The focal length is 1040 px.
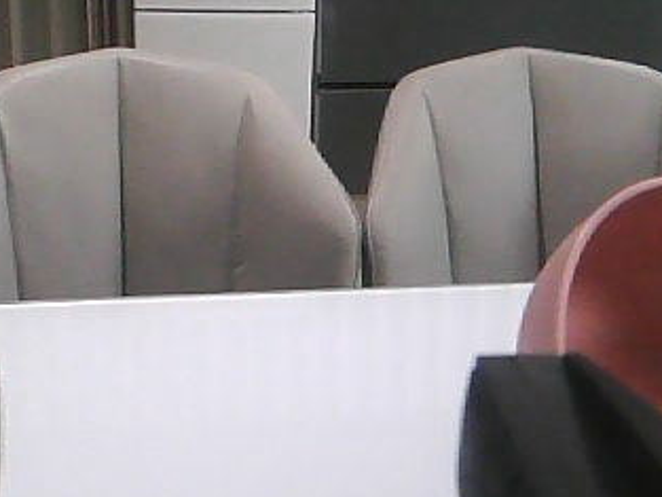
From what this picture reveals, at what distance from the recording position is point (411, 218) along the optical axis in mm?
1161

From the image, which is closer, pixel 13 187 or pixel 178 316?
pixel 178 316

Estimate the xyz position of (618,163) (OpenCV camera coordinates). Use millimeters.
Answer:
(333, -100, 1252)

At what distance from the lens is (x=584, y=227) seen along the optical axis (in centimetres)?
35.8

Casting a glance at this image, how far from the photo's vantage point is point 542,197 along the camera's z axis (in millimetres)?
1271

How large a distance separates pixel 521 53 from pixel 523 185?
169mm

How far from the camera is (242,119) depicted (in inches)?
45.54

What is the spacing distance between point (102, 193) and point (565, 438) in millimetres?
1086

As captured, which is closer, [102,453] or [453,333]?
[102,453]

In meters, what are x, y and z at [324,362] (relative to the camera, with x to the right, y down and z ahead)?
(-0.005, 0.086, 0.798)

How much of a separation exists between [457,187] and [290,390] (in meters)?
0.531

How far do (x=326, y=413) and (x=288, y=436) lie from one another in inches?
1.69

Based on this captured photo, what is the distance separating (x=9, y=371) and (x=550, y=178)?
73.5 cm

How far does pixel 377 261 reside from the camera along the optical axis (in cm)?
113.1

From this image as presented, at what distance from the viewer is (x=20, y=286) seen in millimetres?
1103

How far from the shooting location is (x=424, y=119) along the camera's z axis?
121.1 centimetres

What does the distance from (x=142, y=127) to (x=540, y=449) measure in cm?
109.4

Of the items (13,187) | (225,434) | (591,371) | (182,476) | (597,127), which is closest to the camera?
(591,371)

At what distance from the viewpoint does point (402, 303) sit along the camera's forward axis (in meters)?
0.918

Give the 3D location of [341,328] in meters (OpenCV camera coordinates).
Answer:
(0.008, 0.065, 0.859)

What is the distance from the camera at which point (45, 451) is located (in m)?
0.655

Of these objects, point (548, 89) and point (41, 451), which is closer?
point (41, 451)

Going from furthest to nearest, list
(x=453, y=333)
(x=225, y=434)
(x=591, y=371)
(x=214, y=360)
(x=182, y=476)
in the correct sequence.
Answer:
1. (x=453, y=333)
2. (x=214, y=360)
3. (x=225, y=434)
4. (x=182, y=476)
5. (x=591, y=371)
